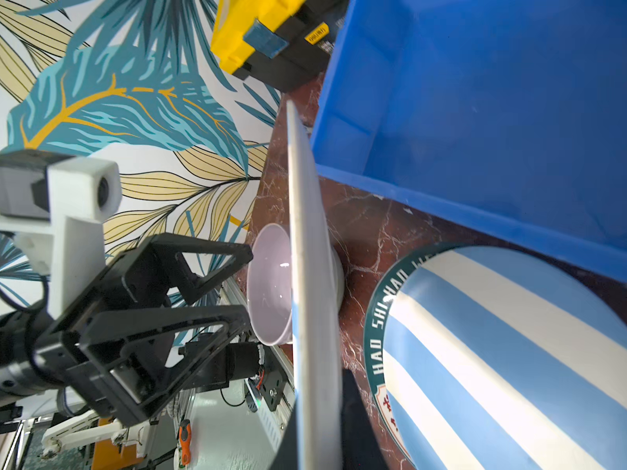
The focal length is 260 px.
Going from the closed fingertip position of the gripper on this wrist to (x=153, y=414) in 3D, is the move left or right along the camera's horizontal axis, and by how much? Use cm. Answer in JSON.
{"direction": "left", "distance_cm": 10.1}

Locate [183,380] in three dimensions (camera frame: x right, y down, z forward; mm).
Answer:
(-83, 87, 176)

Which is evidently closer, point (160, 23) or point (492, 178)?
point (492, 178)

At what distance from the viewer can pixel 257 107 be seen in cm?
71.9

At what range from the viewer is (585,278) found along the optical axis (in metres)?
0.188

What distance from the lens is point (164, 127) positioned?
62.5cm

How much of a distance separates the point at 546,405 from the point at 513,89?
0.242m

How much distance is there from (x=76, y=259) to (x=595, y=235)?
351mm

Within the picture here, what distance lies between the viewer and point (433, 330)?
25.1 cm

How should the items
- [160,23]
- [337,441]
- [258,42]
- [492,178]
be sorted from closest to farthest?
[337,441] < [492,178] < [258,42] < [160,23]

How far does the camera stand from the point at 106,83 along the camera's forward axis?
0.554 meters

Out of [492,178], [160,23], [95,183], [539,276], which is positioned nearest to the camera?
[95,183]

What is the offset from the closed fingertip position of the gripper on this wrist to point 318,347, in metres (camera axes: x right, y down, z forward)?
(-0.003, -0.021, -0.025)

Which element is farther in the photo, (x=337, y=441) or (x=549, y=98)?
(x=549, y=98)

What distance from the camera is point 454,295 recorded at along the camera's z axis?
238 mm

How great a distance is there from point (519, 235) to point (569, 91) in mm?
149

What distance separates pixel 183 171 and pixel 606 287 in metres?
0.745

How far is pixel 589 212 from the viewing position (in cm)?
18.3

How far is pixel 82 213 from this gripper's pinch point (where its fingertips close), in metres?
0.161

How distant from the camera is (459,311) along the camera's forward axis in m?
0.232

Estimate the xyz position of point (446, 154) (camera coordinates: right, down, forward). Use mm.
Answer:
(144, -82, 277)

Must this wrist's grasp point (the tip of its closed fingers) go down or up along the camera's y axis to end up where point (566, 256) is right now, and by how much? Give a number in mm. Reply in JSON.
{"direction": "up", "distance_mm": 39}

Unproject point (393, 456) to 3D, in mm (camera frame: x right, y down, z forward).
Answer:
(91, 234, 298)

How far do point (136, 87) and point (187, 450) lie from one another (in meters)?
0.893

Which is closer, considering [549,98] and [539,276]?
[539,276]

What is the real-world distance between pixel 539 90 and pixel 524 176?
70 millimetres

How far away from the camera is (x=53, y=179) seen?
5.80 inches
